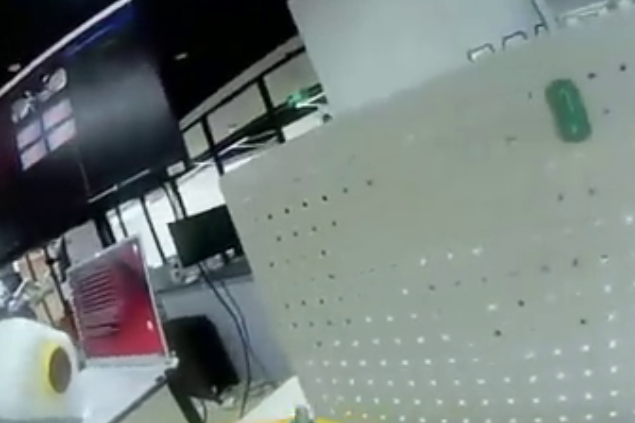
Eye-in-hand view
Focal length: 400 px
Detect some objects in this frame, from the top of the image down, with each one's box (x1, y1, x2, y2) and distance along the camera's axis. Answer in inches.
green plastic part: [544, 79, 592, 144], 8.7 in
black computer monitor: [168, 206, 242, 268], 112.9 in
red panel: [70, 240, 168, 359], 29.7 in
black office chair: [164, 315, 240, 400], 98.9 in
yellow round object: [34, 342, 74, 397], 5.9 in

